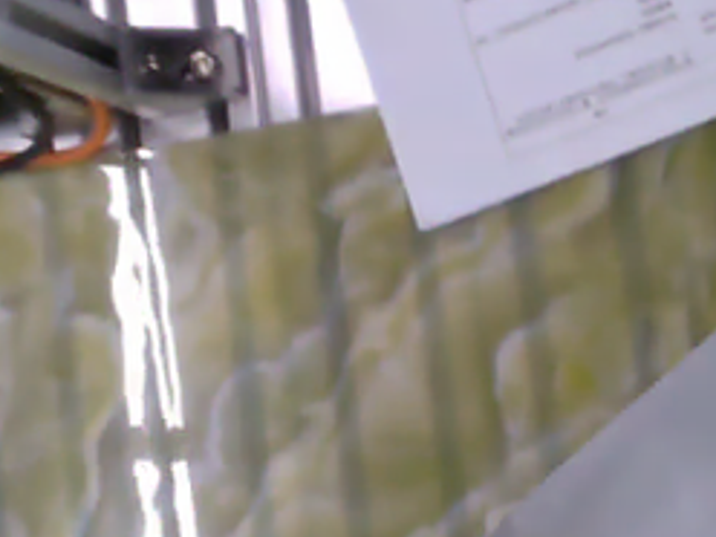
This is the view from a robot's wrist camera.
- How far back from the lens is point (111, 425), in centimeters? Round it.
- 54 cm, roughly.
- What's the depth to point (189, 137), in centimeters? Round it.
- About 54 cm.
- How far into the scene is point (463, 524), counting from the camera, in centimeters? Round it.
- 49 cm from the camera.
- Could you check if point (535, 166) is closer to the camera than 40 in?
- yes
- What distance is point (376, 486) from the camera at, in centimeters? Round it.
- The depth is 50 cm.
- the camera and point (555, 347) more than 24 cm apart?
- yes
